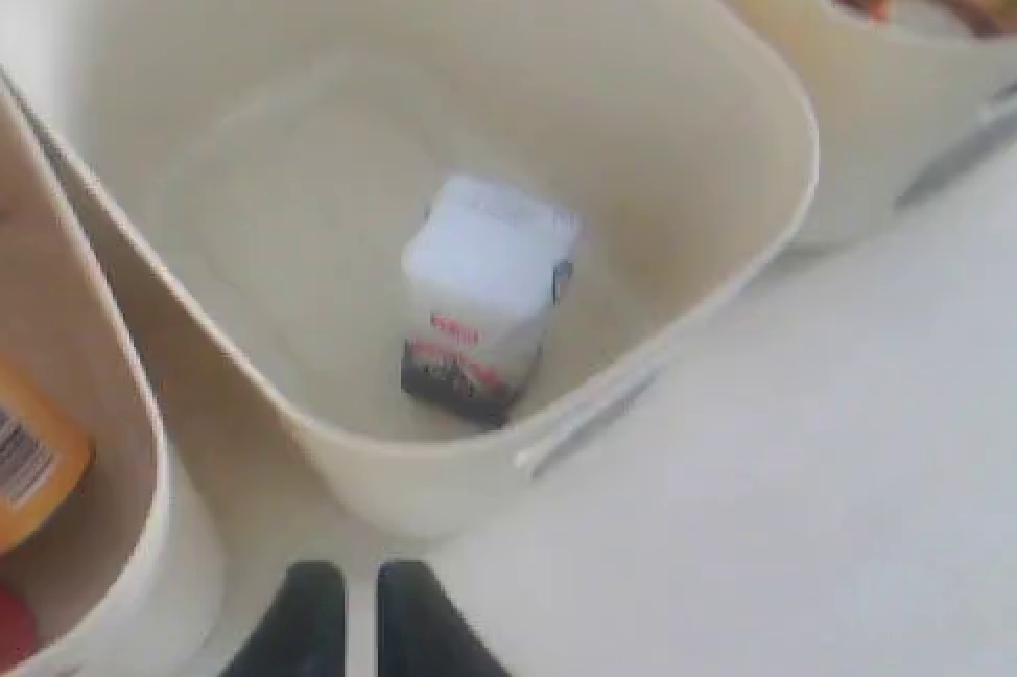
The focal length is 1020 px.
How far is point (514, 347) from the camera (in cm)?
34.7
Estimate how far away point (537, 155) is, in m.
0.435
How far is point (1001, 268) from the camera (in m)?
0.426
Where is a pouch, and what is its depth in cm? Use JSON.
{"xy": [483, 297], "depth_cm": 32.5}
